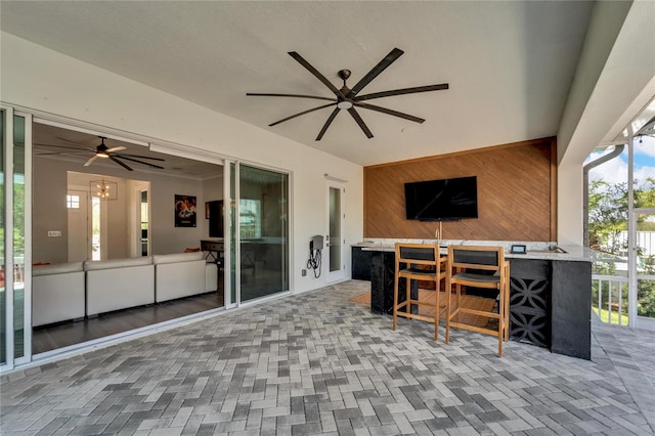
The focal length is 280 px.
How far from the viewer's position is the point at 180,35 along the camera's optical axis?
2.24 metres

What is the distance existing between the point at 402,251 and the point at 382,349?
112 cm

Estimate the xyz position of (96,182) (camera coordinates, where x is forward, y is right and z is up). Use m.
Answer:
(6.98, -5.84, 0.89)

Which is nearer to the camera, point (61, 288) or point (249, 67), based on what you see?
point (249, 67)

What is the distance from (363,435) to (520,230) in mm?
4863

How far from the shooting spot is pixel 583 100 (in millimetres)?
2393

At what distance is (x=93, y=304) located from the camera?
3.58 metres

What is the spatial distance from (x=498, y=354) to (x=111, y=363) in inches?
138

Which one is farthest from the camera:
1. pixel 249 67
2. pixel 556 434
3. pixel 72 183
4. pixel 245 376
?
pixel 72 183

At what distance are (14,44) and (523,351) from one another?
5.25 meters

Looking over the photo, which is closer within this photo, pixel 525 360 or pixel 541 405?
pixel 541 405

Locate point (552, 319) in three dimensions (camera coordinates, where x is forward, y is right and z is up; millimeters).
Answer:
(2672, 2178, -987)

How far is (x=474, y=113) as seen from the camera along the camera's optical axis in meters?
3.67

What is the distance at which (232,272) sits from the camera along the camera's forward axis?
3945 mm

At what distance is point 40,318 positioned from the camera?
10.4 feet

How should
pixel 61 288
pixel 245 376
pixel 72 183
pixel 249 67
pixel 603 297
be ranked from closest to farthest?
pixel 245 376 → pixel 249 67 → pixel 61 288 → pixel 603 297 → pixel 72 183

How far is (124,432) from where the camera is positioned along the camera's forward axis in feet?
5.26

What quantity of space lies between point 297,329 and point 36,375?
2.24 meters

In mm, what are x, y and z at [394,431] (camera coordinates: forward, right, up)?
(1616, 393, -1251)

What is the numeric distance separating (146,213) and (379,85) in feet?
21.8

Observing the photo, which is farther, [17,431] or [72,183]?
[72,183]

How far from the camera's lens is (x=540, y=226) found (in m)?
4.83

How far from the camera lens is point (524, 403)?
1872mm
